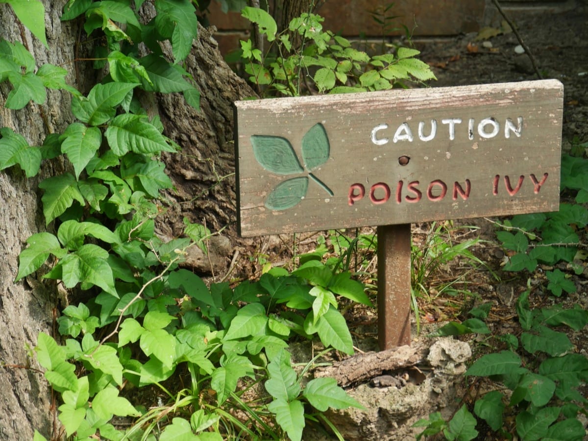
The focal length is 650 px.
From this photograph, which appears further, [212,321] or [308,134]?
[212,321]

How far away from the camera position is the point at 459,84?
4.22 meters

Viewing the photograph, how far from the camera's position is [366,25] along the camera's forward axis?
489cm

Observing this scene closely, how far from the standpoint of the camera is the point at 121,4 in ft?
7.28

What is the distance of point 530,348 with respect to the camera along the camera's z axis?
7.83 ft

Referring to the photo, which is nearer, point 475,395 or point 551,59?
point 475,395

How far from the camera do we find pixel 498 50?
4.76 m

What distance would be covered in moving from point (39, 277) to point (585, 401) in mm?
1922

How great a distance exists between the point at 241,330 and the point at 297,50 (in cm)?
168

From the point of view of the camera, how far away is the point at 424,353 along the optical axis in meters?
2.30

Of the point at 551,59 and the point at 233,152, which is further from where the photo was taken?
the point at 551,59

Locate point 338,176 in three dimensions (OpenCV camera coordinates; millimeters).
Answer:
(141, -138, 2037)

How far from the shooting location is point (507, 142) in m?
2.09

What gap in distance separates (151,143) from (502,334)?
1535mm

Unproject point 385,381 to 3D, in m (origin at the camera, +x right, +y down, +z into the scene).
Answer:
(0.32, 0.56, 2.27)

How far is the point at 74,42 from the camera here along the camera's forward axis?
7.57 ft

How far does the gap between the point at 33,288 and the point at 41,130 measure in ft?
1.79

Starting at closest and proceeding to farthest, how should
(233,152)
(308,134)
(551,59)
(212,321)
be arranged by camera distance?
(308,134)
(212,321)
(233,152)
(551,59)

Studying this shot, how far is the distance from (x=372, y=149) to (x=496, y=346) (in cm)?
102

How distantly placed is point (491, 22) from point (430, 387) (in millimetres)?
3652

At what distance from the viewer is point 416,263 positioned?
107 inches

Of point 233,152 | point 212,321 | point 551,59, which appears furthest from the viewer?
point 551,59

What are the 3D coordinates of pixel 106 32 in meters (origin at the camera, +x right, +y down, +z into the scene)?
(-0.65, -0.65, 2.25)
